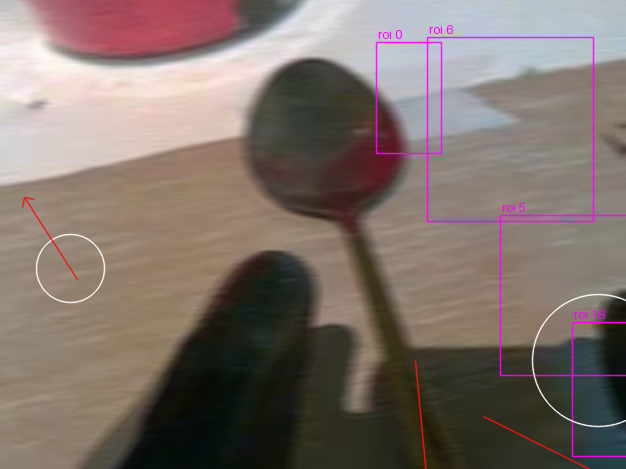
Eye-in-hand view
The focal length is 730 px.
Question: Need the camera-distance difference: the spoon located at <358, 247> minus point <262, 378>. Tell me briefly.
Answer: About 0.094 meters.

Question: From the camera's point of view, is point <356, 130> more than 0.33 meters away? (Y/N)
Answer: N.

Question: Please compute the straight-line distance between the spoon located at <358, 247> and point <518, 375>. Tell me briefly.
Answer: Straight line: 0.051 meters.

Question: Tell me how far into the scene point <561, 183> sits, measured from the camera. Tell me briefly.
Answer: That's 0.173 meters.

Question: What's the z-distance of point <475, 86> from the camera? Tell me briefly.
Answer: I'd estimate 0.211 meters.

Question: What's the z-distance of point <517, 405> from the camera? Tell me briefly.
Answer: Depth: 0.131 meters.

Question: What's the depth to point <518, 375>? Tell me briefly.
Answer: Its depth is about 0.136 meters.

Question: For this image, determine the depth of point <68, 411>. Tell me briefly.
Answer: Around 0.152 meters.

